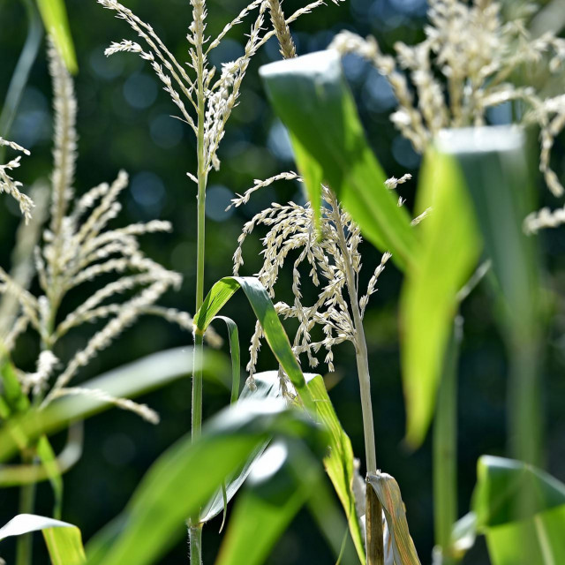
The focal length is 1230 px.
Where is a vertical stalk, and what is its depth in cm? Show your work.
Location: (365, 407)
Opposite edges: (333, 195), (380, 563)
Size in the image = √((380 - 333)² + (563 - 195)²) = 371 px
Physical size ≈ 49.4 cm
Distance = focal length · physical size / size in the image = 1230 · 49.4 / 371 = 163.8 cm
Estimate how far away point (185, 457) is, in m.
1.04
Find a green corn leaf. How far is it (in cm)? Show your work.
Location: (509, 265)
Opposite edges: (488, 127), (538, 461)
Size in the image = √((538 - 488)² + (461 - 127)²) = 338 px
Physical size ≈ 27.9 cm
Distance = focal length · physical size / size in the image = 1230 · 27.9 / 338 = 101.5 cm
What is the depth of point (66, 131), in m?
1.56
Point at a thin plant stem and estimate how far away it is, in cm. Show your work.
Location: (446, 449)
Opposite edges: (442, 562), (458, 317)
Size in the image = √((458 - 442)² + (562 - 317)²) = 246 px
Physical size ≈ 22.3 cm
Distance = focal length · physical size / size in the image = 1230 · 22.3 / 246 = 111.5 cm
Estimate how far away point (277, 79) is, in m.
1.17
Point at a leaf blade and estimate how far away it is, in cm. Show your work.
Location: (337, 146)
Opposite edges: (288, 59), (406, 264)
Size in the image = √((406 - 288)² + (264 - 59)²) = 237 px
Physical size ≈ 22.0 cm
Distance = focal length · physical size / size in the image = 1230 · 22.0 / 237 = 114.2 cm
